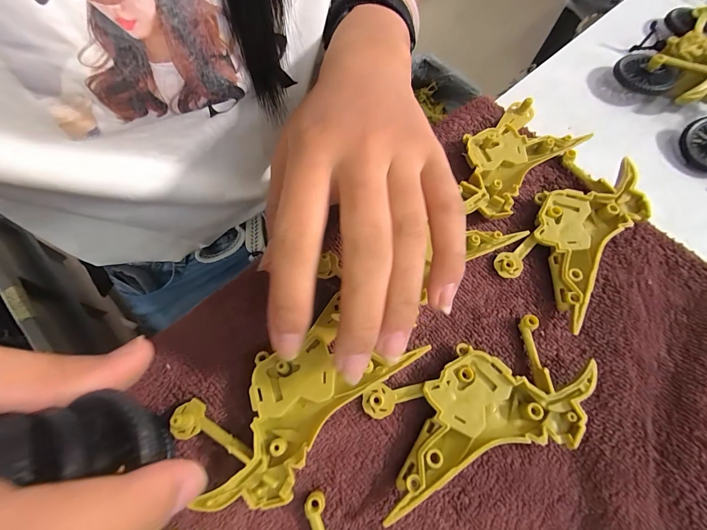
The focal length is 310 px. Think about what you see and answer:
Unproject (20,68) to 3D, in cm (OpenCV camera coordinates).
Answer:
(-13.1, -7.8, 12.1)

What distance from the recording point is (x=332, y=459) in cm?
13.5

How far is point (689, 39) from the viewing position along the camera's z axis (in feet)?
0.733

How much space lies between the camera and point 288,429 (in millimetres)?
133

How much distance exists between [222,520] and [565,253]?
0.644ft

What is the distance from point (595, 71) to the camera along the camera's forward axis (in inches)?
9.24

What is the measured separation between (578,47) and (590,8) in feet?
3.823

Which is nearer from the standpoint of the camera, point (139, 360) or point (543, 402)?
point (139, 360)

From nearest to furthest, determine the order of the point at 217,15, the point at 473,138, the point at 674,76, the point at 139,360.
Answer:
the point at 139,360 < the point at 217,15 < the point at 473,138 < the point at 674,76

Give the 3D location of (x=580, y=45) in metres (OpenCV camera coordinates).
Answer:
(0.175, -0.170, 0.244)

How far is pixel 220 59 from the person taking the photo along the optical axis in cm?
16.3

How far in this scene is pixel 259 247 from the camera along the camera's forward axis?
30.1cm

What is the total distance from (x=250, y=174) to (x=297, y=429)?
17.9 centimetres

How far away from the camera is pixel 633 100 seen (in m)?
0.219

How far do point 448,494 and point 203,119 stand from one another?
0.747 feet

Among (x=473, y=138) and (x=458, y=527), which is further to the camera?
(x=473, y=138)

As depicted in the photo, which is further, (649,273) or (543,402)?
(649,273)

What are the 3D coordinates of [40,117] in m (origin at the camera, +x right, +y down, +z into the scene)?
(-0.140, -0.066, 0.137)

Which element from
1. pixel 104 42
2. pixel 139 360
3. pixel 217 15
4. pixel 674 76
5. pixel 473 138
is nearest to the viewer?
pixel 139 360

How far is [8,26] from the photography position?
0.367 ft

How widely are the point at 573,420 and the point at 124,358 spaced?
0.572ft

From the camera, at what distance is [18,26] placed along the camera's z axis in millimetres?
113

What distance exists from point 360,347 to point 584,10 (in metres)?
1.463
